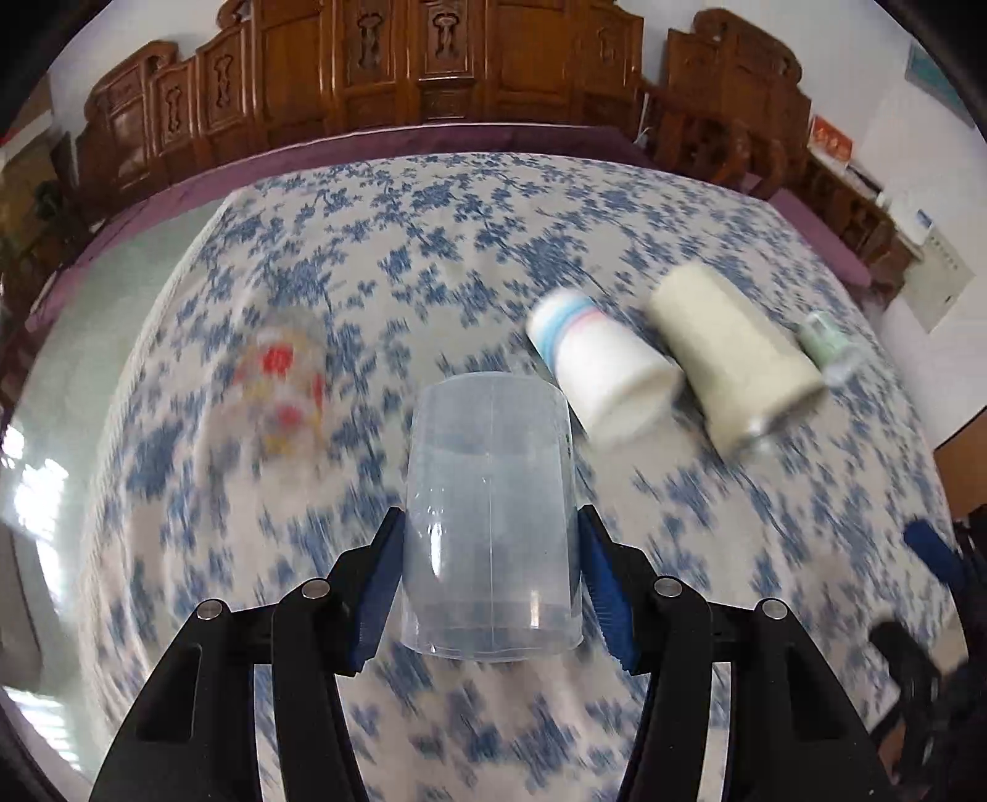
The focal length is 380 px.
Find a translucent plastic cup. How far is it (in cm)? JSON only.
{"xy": [491, 549], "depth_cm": 9.3}
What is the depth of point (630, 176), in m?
0.460
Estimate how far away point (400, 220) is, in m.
0.352
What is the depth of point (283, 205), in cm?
37.4
